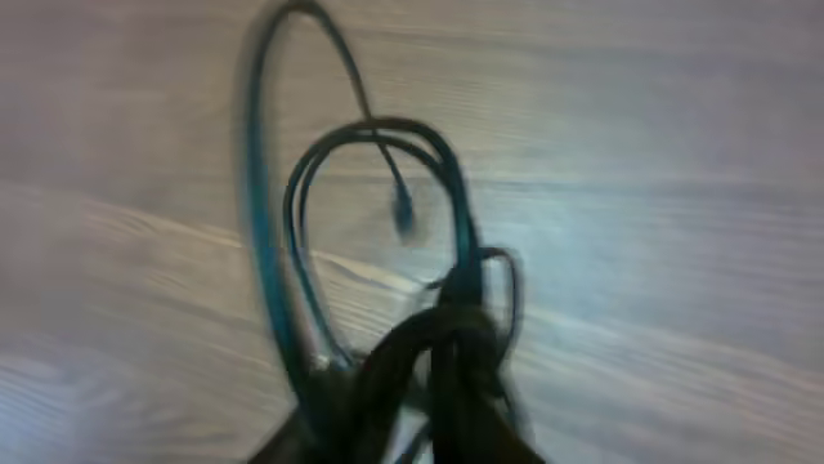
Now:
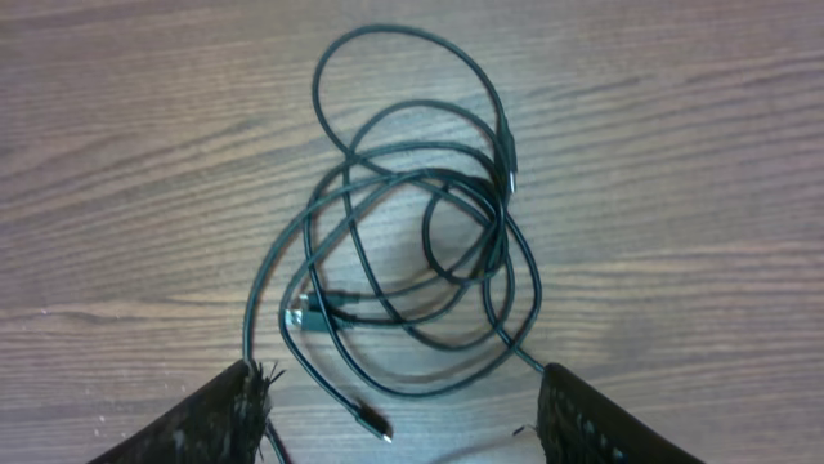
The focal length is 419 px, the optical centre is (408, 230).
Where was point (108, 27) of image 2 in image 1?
[437, 48]
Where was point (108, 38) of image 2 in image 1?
[434, 56]
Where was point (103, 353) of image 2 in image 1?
[343, 304]
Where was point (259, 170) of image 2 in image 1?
[529, 193]
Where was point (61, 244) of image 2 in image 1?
[341, 203]
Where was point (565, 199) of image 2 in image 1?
out of view
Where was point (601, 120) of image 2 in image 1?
out of view
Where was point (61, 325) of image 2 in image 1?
[318, 268]
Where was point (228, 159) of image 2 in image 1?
[504, 175]
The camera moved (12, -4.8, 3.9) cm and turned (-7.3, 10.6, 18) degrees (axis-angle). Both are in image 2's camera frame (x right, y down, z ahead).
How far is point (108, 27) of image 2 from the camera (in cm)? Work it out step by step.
Match in image 1: (437, 48)
Lens distortion: small
Without the rotation = (437, 48) rotated by (7.3, -10.6, -18) degrees = (288, -10)
Parallax in x = 288 - 108 = 180 px
Pixels from centre = 288 - 408 = -120 px
Depth = (focal length × move right - pixels from centre × move ahead) / parallax = (419 × 12 - (-120) × 3.9) / 180 = (5028 - (-468)) / 180 = 5496 / 180 = 30.5 cm
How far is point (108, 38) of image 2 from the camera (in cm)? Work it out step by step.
Match in image 1: (434, 56)
Lens distortion: small
Without the rotation = (434, 56) rotated by (7.3, -10.6, -18) degrees = (288, -1)
Parallax in x = 288 - 108 = 180 px
Pixels from centre = 288 - 408 = -120 px
Depth = (focal length × move right - pixels from centre × move ahead) / parallax = (419 × 12 - (-120) × 3.9) / 180 = (5028 - (-468)) / 180 = 5496 / 180 = 30.5 cm
